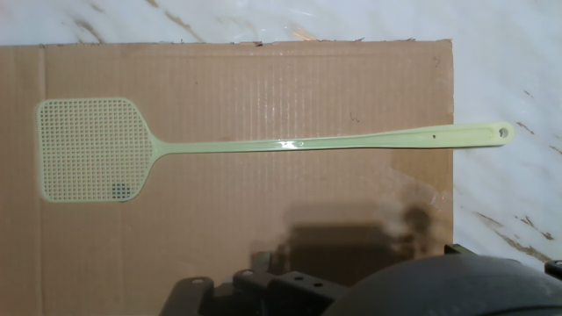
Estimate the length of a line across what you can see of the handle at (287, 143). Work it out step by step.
Real size ≈ 37.5 cm
Edge pixels: (158, 150), (513, 133)
Apparent size = √((513 − 158)² + (150 − 133)²) = 355 px
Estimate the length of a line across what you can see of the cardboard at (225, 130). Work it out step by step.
Real size ≈ 24.6 cm
Edge pixels: (224, 45), (227, 275)
Apparent size = √((227 − 224)² + (275 − 45)²) = 230 px
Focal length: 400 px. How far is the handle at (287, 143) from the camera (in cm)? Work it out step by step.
Depth = focal length × real size ÷ apparent size = 400 × 37.5 ÷ 355 = 42.3 cm
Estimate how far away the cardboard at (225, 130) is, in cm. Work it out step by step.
Depth = focal length × real size ÷ apparent size = 400 × 24.6 ÷ 230 = 42.8 cm
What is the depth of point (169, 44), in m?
0.421
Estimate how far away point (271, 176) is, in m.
0.422
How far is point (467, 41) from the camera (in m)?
0.421
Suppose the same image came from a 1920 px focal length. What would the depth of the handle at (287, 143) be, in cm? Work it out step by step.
Depth = focal length × real size ÷ apparent size = 1920 × 37.5 ÷ 355 = 202.8 cm
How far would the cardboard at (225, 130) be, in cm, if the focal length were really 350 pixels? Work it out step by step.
Depth = focal length × real size ÷ apparent size = 350 × 24.6 ÷ 230 = 37.4 cm
